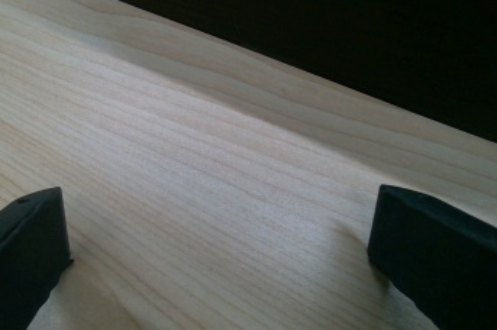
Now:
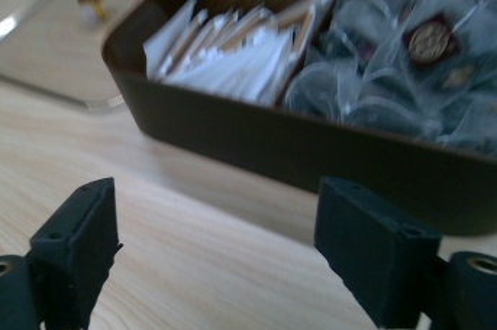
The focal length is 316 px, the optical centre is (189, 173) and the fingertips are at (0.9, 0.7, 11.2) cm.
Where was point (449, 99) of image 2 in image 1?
out of view
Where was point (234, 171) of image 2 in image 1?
[223, 45]
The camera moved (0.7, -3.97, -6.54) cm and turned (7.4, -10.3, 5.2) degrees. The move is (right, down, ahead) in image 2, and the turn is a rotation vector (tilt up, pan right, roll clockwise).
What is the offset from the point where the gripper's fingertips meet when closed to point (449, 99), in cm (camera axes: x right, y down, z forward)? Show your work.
In image 1: out of view, so can't triangulate
Estimated depth ≈ 14.6 cm
Right of the camera ≈ 12.2 cm
Down from the camera ≈ -3.5 cm
From the fingertips = (right, down, depth) - fingertips = (12.2, -3.5, 14.6) - (0.9, 0.7, 11.2) = (11.3, -4.2, 3.4) cm
If I closed now, would that point be between the fingertips? no
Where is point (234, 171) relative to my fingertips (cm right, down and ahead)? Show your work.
In image 1: (223, 45)
Lens distortion: small
Corrected for the turn = (223, 45) rotated by (-7.4, 10.3, -5.2) degrees = (269, 82)
Shift in y = 82 - 171 = -89 px
Pixels from centre = 82 - 173 = -91 px
Depth = (focal length × move down - pixels from centre × move ahead) / shift = (316 × (-3.97) - (-91) × (-6.54)) / (-89) = (-1254.52 - 595.14) / (-89) = -1849.66 / (-89) = 20.8 cm
Right of the camera = (x - centre x) × depth / focal length = (234 - 189) × 20.8 / 316 = 3.0 cm
Down from the camera = (y - centre y) × depth / focal length = (171 - 173) × 20.8 / 316 = -0.1 cm
From the fingertips = (right, down, depth) - fingertips = (3.0, -0.1, 20.8) - (0.9, 0.7, 11.2) = (2.1, -0.8, 9.6) cm
If I closed now, would that point be between the fingertips? no
